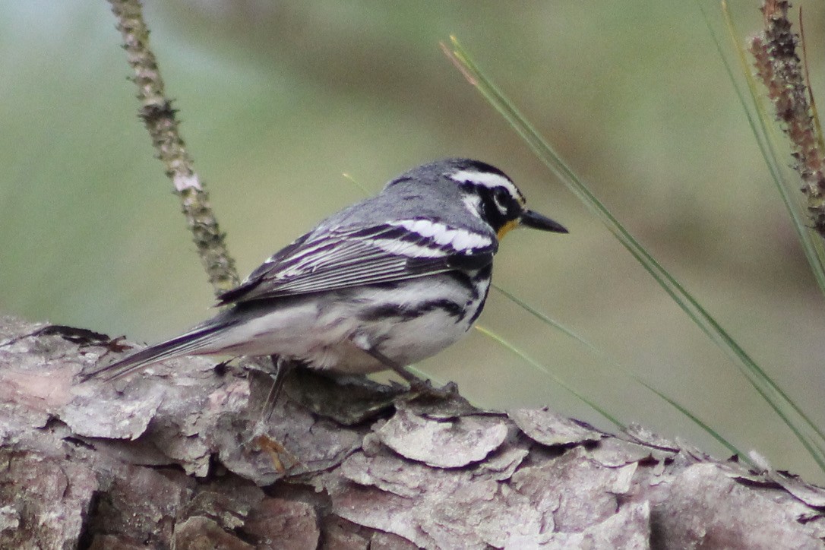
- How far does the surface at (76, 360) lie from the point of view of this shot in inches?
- 12.4 in
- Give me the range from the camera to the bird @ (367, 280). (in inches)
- 13.7 in
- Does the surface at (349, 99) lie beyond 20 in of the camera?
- no
